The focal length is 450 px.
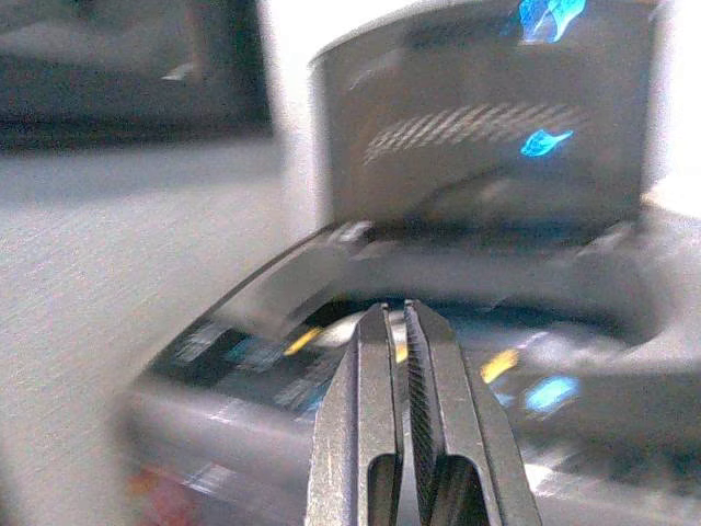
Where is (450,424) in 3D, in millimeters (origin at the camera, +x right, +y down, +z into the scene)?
(16, 27, 72)

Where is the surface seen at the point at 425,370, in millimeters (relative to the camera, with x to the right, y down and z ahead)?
(14, 21, 83)

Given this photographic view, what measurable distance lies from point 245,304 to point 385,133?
0.975ft

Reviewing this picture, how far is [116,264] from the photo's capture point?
500mm

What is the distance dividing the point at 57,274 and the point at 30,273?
0.98 inches

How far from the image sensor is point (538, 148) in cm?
50.8

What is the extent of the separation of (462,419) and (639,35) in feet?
1.669

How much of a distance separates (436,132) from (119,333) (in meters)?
0.445

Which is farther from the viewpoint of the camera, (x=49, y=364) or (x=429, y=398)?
(x=49, y=364)

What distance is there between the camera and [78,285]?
1.510 feet

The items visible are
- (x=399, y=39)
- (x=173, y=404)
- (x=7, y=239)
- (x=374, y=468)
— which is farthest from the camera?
(x=399, y=39)

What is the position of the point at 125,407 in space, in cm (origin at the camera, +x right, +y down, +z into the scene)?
(-16.3, 10.7, 31.8)

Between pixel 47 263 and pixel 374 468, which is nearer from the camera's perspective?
pixel 374 468

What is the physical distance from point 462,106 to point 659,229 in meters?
0.250

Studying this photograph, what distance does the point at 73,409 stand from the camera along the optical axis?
0.452 m

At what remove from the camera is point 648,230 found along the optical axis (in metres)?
0.456

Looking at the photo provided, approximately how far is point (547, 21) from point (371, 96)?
21.6 cm

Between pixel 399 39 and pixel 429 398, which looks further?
pixel 399 39

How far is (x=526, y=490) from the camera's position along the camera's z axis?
0.064m

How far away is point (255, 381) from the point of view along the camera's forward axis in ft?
1.002

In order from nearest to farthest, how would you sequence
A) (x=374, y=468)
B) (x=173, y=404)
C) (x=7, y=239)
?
(x=374, y=468) → (x=173, y=404) → (x=7, y=239)

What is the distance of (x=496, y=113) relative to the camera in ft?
1.696

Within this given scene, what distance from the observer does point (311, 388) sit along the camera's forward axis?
29.0 centimetres
